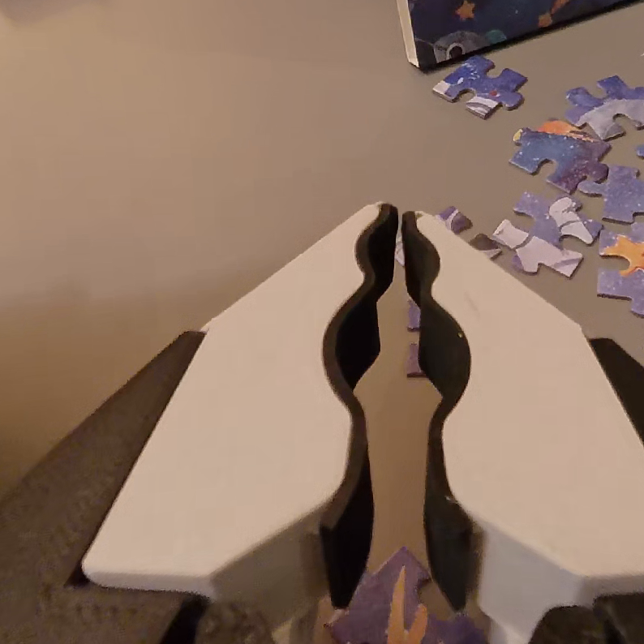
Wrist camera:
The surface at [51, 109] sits 292 mm from the camera.
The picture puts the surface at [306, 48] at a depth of 292 mm.
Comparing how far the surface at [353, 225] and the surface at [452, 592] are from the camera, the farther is the surface at [353, 225].
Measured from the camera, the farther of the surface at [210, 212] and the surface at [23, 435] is the surface at [210, 212].
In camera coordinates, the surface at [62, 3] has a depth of 334 mm.
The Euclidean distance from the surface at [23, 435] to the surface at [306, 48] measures 195 mm.
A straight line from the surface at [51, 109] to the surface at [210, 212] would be 99 mm long.
